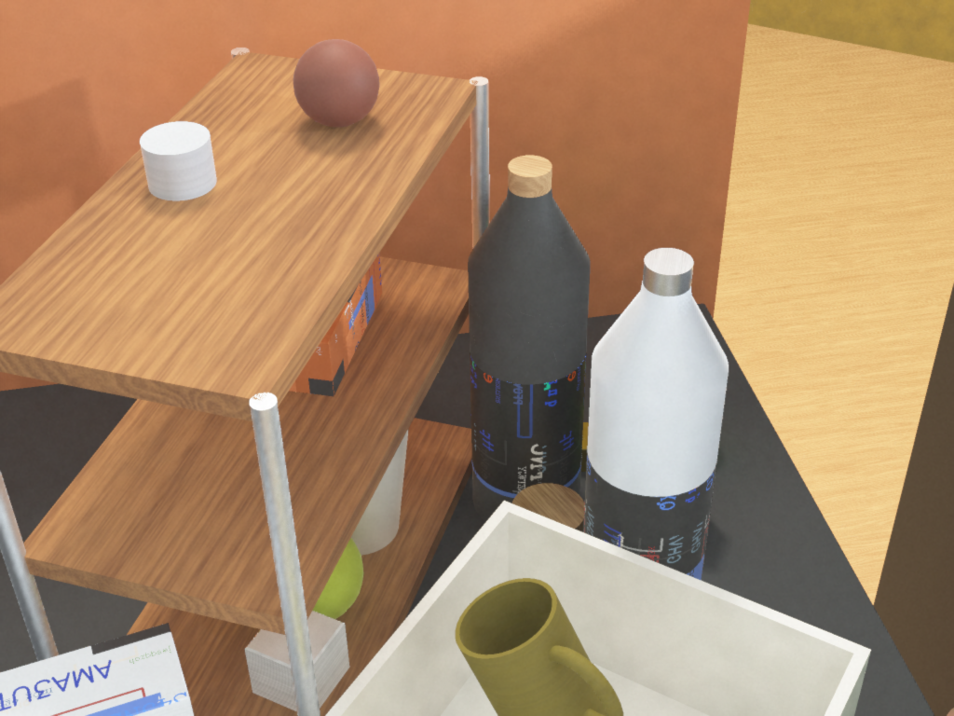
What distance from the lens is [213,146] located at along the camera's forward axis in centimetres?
87.1

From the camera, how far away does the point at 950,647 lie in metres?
1.492

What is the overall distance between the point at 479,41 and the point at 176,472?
0.453m

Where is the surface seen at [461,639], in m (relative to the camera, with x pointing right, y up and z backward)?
(-0.009, -0.167, -0.791)

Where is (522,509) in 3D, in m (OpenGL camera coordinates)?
(0.031, -0.104, -0.917)

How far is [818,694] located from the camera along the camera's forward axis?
85.1 centimetres

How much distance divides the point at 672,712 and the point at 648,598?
0.096 m

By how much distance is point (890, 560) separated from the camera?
1621 mm

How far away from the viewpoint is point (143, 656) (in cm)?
74.7

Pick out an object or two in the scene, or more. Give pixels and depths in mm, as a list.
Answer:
- cylinder [178,160]: 801 mm
- ball [335,83]: 850 mm

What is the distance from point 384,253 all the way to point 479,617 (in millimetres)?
476

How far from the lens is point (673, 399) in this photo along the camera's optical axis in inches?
32.55

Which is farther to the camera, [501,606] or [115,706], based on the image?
[501,606]

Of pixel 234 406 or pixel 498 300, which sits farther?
pixel 498 300

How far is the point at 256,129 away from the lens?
889 millimetres

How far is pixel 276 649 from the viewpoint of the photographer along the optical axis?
0.894 metres

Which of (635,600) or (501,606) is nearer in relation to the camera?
(501,606)

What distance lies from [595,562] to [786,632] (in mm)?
134
